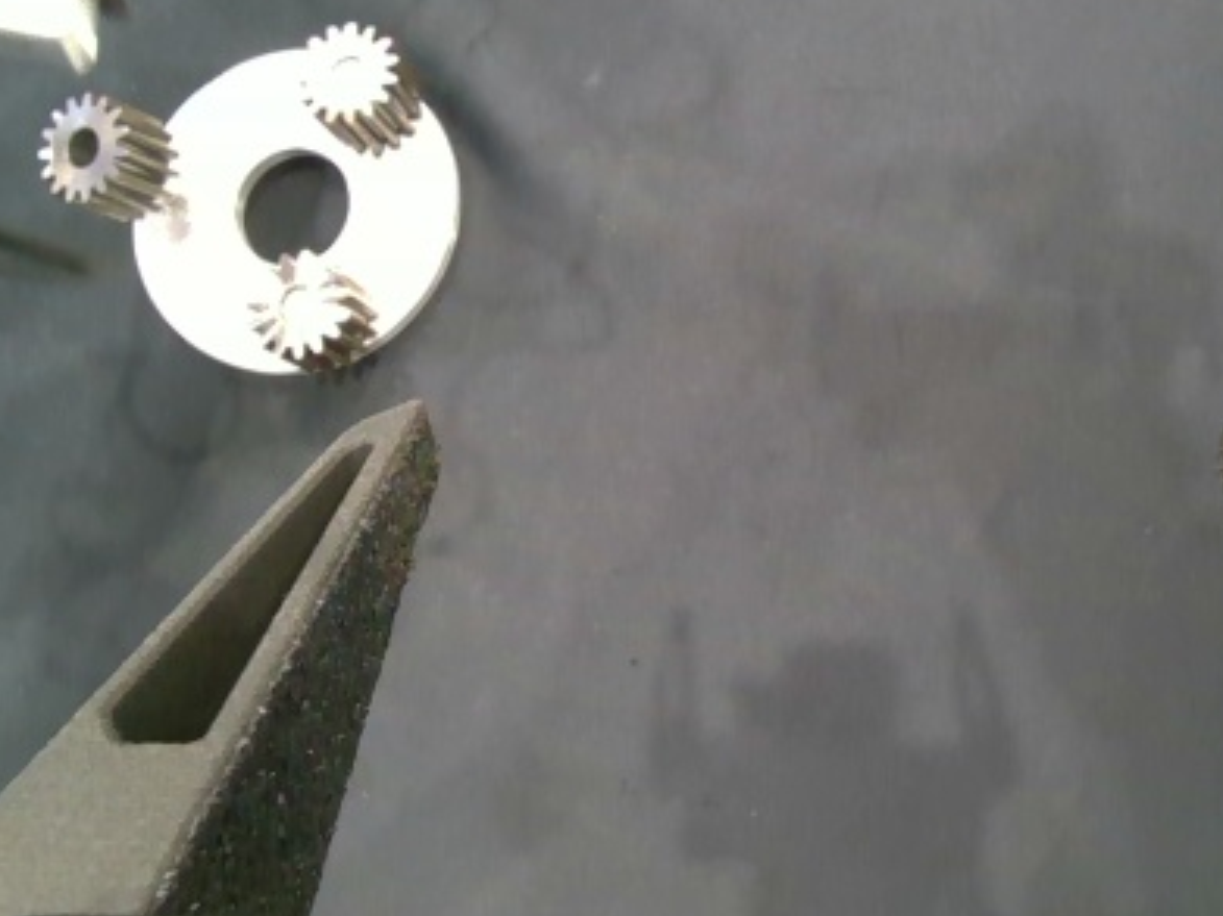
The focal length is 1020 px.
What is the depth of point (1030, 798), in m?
0.366
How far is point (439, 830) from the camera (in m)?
0.384
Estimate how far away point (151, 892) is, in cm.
6.5
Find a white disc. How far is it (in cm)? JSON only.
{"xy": [242, 123], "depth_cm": 41.7}
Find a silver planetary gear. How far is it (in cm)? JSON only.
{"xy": [314, 320], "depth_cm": 39.2}
